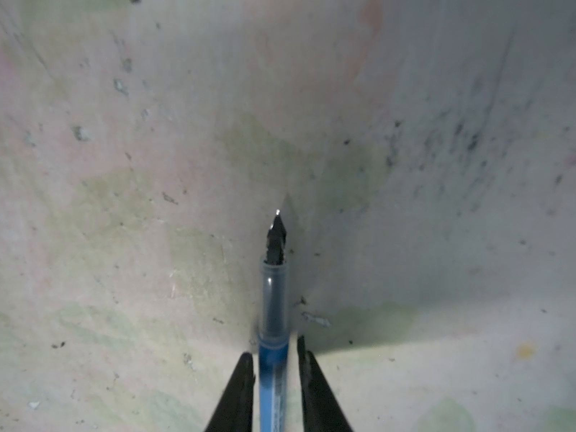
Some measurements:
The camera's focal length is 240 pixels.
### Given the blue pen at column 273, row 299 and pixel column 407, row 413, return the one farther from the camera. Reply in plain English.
Pixel column 407, row 413, I'd say.

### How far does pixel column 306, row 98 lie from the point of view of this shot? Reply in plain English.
Pixel column 306, row 98 sits about 71 mm away.

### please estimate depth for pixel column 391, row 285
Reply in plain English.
89 mm from the camera.

